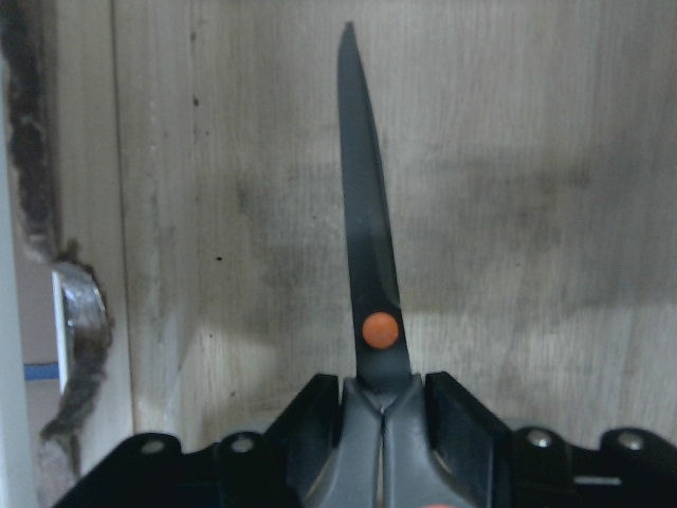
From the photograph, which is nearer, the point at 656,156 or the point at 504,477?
the point at 504,477

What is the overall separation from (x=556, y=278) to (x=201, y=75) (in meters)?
0.133

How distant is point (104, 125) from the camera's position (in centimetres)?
11.3

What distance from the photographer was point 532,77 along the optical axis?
15.7 centimetres

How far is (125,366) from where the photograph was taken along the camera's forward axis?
0.406 feet

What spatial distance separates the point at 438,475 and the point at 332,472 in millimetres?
27

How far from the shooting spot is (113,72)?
11.5 cm

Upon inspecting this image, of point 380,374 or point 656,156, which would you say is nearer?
point 380,374

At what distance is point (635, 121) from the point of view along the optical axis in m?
0.159

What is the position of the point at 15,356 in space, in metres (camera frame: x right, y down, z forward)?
(-0.101, 0.032, 0.150)

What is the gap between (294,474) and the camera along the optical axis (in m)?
0.105

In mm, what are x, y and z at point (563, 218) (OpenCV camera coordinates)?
(72, -11, 161)

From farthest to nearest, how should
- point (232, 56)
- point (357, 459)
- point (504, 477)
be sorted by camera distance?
point (232, 56)
point (357, 459)
point (504, 477)

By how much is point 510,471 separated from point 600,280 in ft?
0.324

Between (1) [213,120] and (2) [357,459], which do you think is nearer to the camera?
(2) [357,459]

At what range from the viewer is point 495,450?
10.0 centimetres

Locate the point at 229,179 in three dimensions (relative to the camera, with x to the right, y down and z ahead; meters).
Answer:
(-0.037, -0.024, 0.158)

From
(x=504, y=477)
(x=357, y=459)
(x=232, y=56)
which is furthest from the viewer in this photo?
(x=232, y=56)

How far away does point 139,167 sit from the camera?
0.407ft

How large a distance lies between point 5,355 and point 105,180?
72 millimetres

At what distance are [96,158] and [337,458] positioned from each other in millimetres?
94

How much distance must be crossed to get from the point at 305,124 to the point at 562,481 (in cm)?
12.1

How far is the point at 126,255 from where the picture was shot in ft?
0.401
